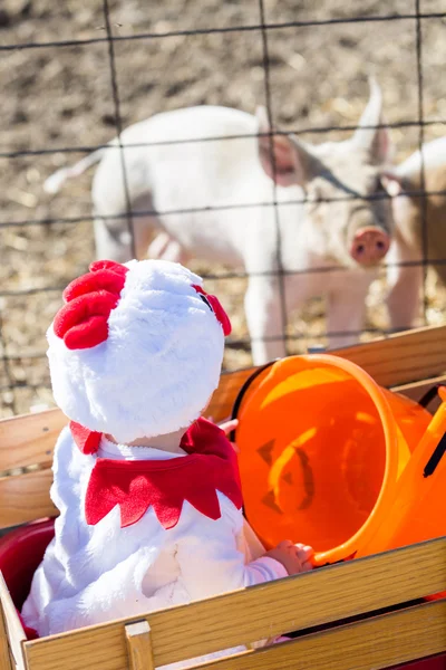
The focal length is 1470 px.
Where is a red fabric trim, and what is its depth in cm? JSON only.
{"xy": [167, 481], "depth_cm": 140.4}
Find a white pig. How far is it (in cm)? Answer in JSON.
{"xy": [246, 216], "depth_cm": 239.7}
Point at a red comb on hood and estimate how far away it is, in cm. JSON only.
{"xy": [89, 305], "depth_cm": 136.8}
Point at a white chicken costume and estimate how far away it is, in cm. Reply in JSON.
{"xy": [119, 485], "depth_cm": 141.6}
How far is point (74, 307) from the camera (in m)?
1.368
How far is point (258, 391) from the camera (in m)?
1.704
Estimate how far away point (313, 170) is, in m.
2.274
